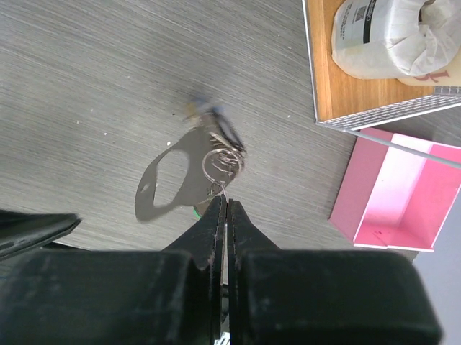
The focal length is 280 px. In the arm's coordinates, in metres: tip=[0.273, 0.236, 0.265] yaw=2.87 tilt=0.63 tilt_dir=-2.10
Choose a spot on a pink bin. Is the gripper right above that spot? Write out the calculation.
Pink bin: at (397, 194)
Where the gripper would land: (197, 137)
Gap right in the picture ≈ 0.340 m
Gap up in the picture ≈ -0.106 m
Picture right, in the arm's axes = (cos(yaw), sin(yaw)) = (cos(2.87), sin(2.87)) = (-0.963, 0.268)
Picture up, in the arm's axes = (-sin(yaw), cos(yaw)) = (-0.268, -0.963)
Move = gap right · picture right + gap up · picture up = 0.340 · (-0.963, 0.268) + (-0.106) · (-0.268, -0.963) = (-0.299, 0.193) m
New position = tip + move = (0.273, 0.236) + (-0.299, 0.193) = (-0.026, 0.429) m
Distance to move = √((-0.299)² + 0.193²) = 0.356 m
Lined up (within 0.02 m)? 0.356 ≥ 0.02, so no
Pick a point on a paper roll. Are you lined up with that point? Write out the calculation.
Paper roll: at (385, 39)
Where the gripper would land: (197, 137)
Gap right in the picture ≈ 0.180 m
Gap up in the picture ≈ 0.111 m
Picture right, in the arm's axes = (cos(yaw), sin(yaw)) = (cos(2.87), sin(2.87)) = (-0.963, 0.268)
Picture up, in the arm's axes = (-sin(yaw), cos(yaw)) = (-0.268, -0.963)
Move = gap right · picture right + gap up · picture up = 0.180 · (-0.963, 0.268) + 0.111 · (-0.268, -0.963) = (-0.203, -0.059) m
New position = tip + move = (0.273, 0.236) + (-0.203, -0.059) = (0.070, 0.177) m
Distance to move = √((-0.203)² + (-0.059)²) = 0.211 m
Lined up (within 0.02 m)? 0.211 ≥ 0.02, so no
